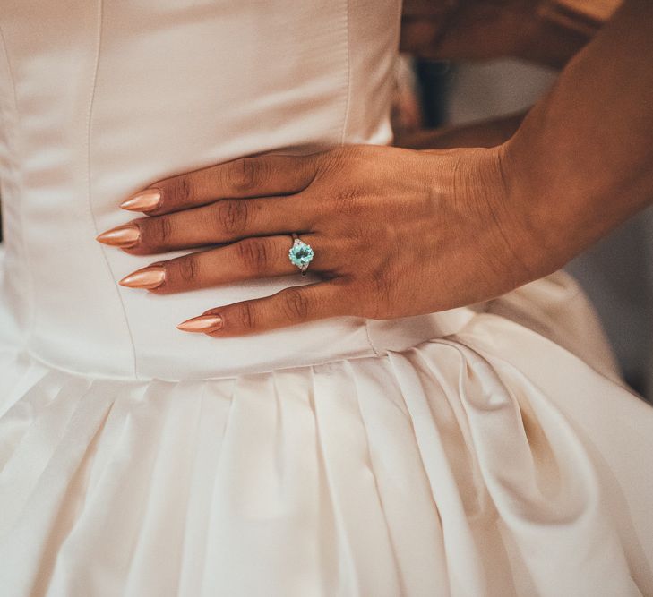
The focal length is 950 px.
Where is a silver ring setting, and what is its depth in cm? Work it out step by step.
Position in the image: (300, 254)
Endpoints: (294, 233), (305, 275)
Span in pixels = sqrt((305 - 294)^2 + (275 - 233)^2) = 43 px
True span ≈ 1.9 cm
Depth = focal length * true span / span in pixels = 950 * 1.9 / 43 = 42.0 cm
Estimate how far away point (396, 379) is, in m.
0.420
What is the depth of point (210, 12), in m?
0.380
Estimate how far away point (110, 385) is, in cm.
42.8
